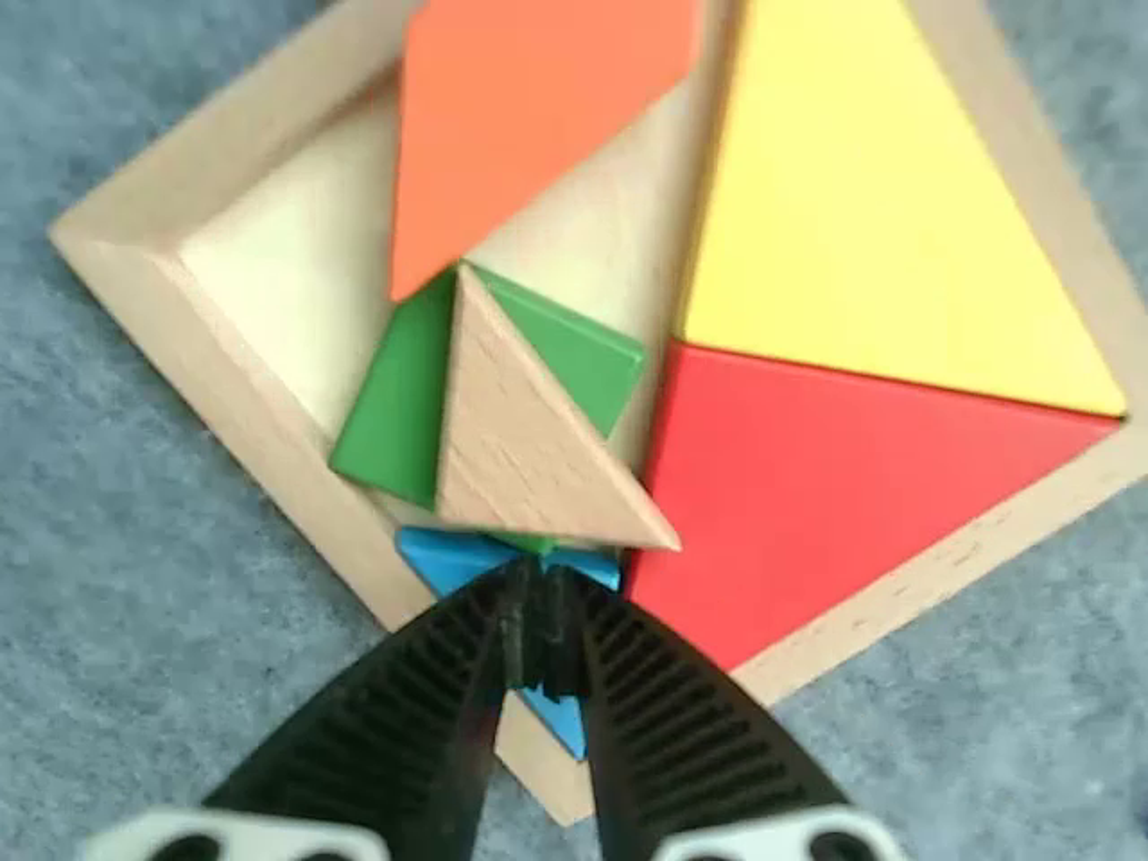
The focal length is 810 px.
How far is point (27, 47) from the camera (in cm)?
11.0
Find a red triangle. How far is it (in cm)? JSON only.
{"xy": [827, 503], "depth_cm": 12.0}
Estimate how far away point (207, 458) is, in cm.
12.5
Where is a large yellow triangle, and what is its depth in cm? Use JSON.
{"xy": [878, 214], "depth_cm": 11.1}
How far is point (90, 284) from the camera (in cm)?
11.0
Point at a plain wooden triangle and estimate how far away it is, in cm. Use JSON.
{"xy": [522, 449], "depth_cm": 10.5}
